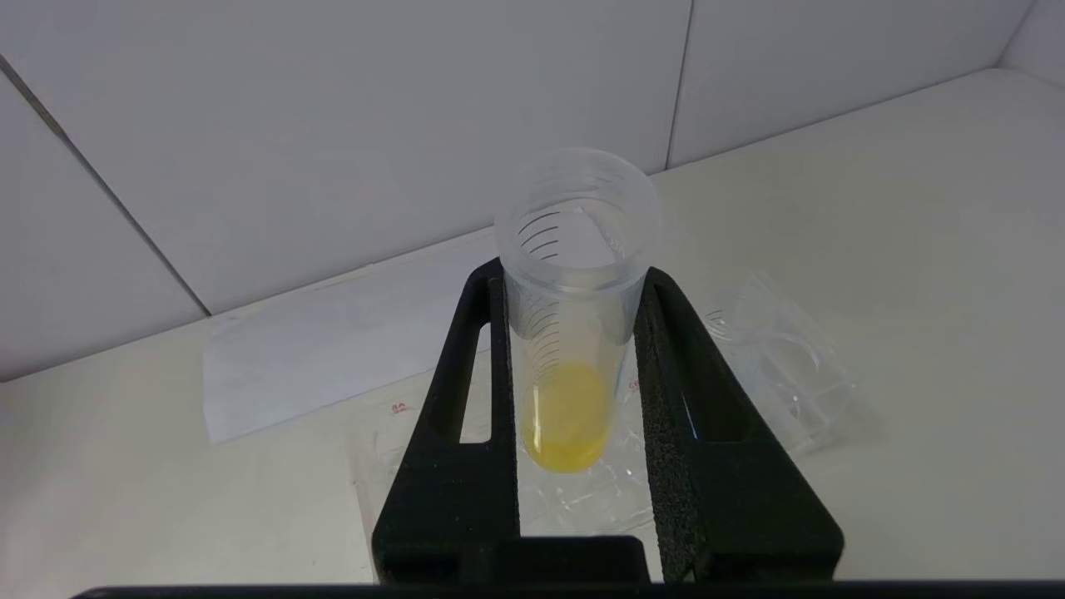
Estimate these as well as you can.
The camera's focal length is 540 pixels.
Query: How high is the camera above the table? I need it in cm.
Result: 30.2 cm
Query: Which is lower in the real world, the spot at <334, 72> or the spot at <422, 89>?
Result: the spot at <422, 89>
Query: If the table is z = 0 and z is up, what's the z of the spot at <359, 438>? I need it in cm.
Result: 0.0 cm
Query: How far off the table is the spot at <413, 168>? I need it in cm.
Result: 7.1 cm
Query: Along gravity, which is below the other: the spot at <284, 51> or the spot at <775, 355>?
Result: the spot at <775, 355>
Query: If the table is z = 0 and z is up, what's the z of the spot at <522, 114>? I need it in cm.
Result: 9.0 cm
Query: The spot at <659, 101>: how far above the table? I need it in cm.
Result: 6.8 cm
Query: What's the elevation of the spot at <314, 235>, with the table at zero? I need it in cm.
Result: 4.0 cm
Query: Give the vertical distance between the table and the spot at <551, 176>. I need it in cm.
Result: 22.8 cm
